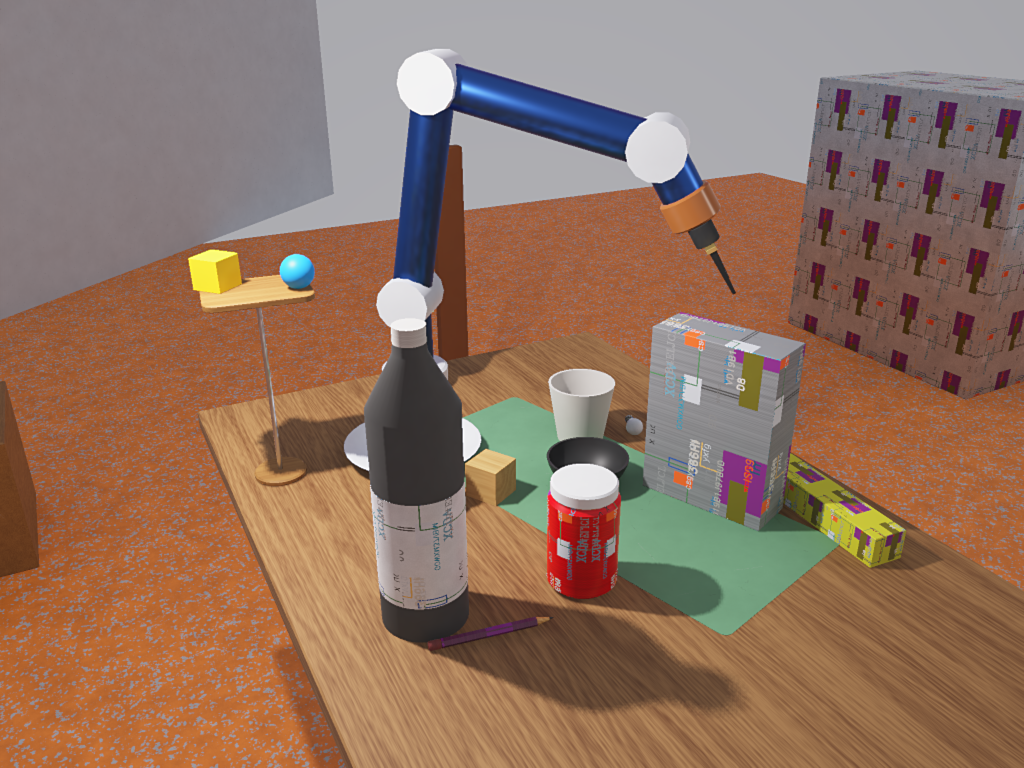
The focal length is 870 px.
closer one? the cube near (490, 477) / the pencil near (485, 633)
pencil
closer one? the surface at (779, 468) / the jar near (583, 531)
jar near (583, 531)
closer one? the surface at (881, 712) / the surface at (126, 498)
surface at (881, 712)
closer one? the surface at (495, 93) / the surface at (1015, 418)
surface at (495, 93)
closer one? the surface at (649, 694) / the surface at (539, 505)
surface at (649, 694)
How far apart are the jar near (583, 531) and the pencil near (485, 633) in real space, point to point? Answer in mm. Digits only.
137
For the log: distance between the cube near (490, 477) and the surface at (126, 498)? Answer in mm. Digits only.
1931
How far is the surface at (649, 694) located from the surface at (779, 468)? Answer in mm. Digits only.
342
